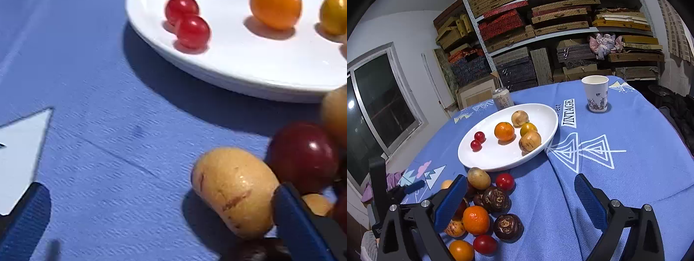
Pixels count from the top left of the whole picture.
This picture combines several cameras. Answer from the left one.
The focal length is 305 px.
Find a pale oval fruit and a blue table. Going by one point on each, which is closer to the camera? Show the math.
Pale oval fruit: pixel (233, 198), depth: about 11.5 cm
Blue table: pixel (65, 87), depth: about 22.6 cm
Depths: 11.5 < 22.6
Answer: pale oval fruit
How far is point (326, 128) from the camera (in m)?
0.140
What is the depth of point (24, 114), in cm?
20.8
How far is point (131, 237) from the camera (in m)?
0.141
